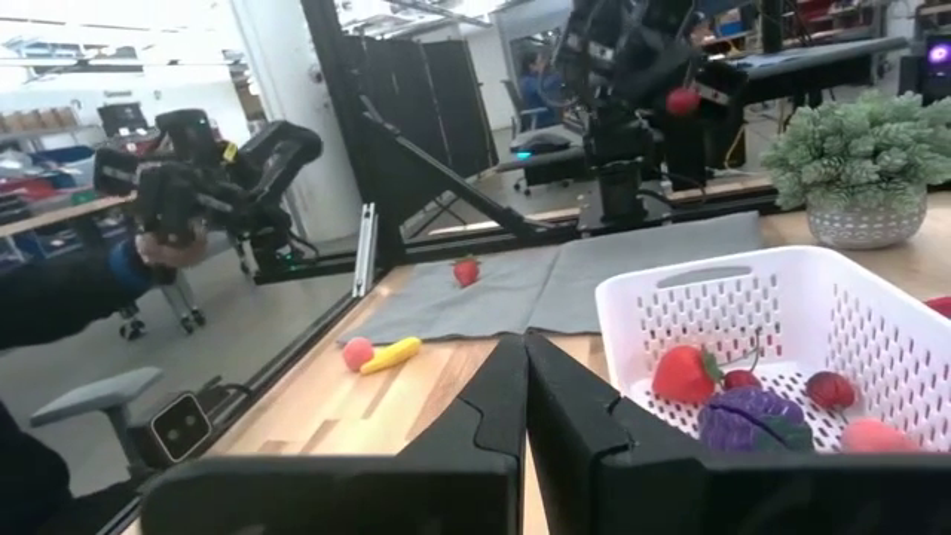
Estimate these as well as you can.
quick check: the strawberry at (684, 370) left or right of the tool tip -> right
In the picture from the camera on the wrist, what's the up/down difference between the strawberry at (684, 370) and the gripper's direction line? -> down: 0.117 metres
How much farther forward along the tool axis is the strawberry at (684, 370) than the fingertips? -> approx. 0.177 metres
